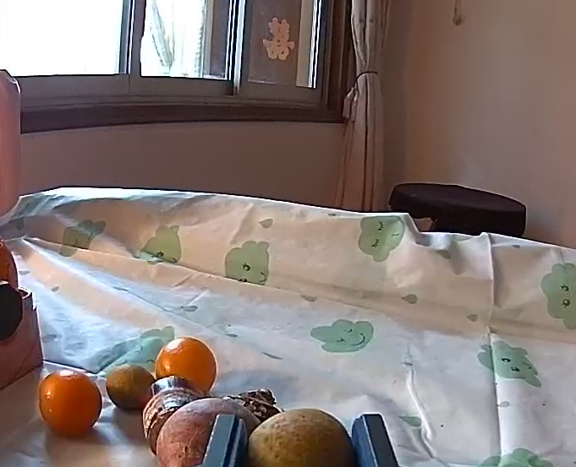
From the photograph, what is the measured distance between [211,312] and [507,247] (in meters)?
0.269

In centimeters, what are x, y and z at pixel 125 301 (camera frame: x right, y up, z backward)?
(-12.8, -5.2, -39.3)

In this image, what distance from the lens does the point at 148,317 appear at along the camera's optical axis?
37.2 centimetres

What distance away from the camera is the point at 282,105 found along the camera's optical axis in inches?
83.87

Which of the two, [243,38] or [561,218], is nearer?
[243,38]

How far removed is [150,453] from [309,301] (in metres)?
0.220

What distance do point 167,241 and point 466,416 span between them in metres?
0.333

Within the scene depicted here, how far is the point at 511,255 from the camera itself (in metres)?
0.435

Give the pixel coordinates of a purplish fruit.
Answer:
[195,431]

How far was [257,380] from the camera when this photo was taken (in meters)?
0.303

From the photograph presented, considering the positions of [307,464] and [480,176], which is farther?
[480,176]

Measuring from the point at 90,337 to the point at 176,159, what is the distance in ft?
4.667

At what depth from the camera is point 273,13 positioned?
2.145 m

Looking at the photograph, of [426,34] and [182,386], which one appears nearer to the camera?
[182,386]

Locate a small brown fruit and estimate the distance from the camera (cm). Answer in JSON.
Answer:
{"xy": [129, 385], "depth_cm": 26.0}

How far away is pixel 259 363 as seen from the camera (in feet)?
1.061

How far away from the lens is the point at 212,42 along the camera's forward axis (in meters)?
1.900

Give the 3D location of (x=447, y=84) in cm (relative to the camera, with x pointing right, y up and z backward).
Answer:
(79.4, 76.7, -247.2)

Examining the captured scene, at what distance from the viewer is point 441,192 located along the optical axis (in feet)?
7.261

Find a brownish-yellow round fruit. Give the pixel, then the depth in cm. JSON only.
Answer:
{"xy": [298, 465], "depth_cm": 9.8}
